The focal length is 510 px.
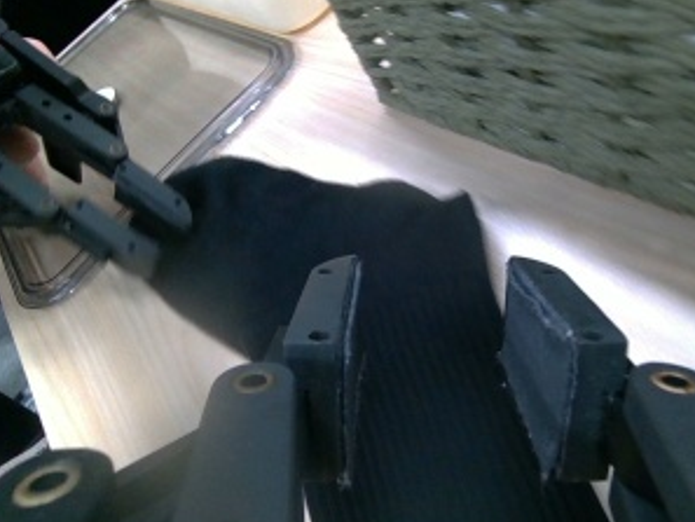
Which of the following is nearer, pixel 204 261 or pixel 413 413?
pixel 413 413

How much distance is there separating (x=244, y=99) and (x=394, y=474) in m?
0.229

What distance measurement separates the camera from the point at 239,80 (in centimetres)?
30.7

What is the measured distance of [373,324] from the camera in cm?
16.9

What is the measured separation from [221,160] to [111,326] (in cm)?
9.3

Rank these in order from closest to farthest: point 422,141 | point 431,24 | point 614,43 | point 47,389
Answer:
point 614,43 < point 431,24 < point 422,141 < point 47,389

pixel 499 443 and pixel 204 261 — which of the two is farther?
pixel 204 261

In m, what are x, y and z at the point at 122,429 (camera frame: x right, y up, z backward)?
(-0.086, -0.065, -0.202)

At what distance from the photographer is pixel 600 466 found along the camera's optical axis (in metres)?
0.073

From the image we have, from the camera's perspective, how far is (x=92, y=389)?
223 millimetres

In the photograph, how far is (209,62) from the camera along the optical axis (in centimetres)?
34.0

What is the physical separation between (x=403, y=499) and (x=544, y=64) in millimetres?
119

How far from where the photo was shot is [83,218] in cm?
20.8

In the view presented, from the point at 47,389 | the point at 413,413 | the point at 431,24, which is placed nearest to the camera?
the point at 413,413

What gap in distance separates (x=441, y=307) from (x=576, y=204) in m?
0.054

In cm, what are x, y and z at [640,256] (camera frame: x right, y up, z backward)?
(8.4, 0.1, -13.9)

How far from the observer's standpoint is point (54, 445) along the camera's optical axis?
214mm

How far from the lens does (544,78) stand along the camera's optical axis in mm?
140

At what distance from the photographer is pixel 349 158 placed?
0.223 m

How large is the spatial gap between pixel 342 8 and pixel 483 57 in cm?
6.7

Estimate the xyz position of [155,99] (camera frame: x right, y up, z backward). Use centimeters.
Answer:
(-12.7, 10.8, -34.9)

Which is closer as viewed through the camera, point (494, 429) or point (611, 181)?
point (494, 429)

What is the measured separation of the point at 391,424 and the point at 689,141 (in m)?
0.106
